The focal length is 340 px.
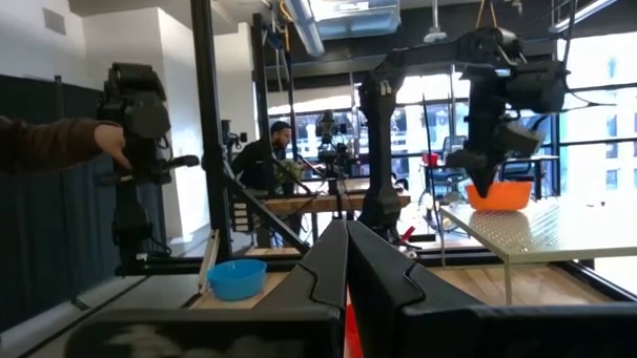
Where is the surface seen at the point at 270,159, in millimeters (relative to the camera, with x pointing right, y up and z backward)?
(-285, 120, -2048)

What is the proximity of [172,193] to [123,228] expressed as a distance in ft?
10.264

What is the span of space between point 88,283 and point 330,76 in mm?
3556

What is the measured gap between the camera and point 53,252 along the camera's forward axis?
2720 millimetres

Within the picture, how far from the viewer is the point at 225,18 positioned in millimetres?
4089

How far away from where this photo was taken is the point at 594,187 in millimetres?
4227

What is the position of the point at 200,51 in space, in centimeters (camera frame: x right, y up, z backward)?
(-26.5, 28.6, -76.6)

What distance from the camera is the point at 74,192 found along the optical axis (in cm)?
292.8

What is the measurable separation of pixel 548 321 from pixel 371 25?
4645mm

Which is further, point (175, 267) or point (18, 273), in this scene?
point (18, 273)

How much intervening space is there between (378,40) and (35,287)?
172.75 inches

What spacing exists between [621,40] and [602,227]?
508.9 centimetres

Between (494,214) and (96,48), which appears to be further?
(96,48)

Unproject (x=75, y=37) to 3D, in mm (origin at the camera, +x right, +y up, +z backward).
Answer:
(-2444, 1426, -3411)

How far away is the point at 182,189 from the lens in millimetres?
3785

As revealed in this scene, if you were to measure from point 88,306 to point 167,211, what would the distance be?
1270 millimetres

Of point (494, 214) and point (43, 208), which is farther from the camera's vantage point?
point (43, 208)

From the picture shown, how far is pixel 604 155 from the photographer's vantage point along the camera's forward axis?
4.168 m

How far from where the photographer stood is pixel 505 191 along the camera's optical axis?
0.622 m

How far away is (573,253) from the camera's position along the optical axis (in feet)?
1.322

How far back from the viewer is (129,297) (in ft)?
9.480

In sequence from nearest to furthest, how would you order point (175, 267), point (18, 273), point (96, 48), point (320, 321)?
point (320, 321)
point (175, 267)
point (18, 273)
point (96, 48)

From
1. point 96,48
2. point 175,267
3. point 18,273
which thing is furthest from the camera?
point 96,48
